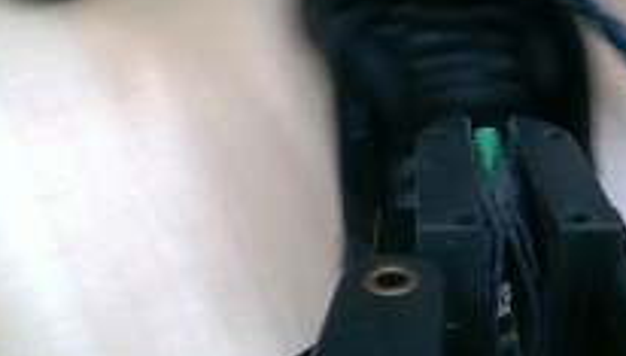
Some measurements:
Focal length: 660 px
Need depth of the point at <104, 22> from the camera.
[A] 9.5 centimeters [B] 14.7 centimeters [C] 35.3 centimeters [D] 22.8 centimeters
D
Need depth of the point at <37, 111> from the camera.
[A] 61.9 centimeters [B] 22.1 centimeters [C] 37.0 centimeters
B
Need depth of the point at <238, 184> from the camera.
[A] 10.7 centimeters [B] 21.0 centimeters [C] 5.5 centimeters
B
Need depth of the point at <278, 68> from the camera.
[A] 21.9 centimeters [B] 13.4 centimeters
A
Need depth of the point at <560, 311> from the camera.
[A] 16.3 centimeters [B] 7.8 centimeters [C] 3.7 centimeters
B
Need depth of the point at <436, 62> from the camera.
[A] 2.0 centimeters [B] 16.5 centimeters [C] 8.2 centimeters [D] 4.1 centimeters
B
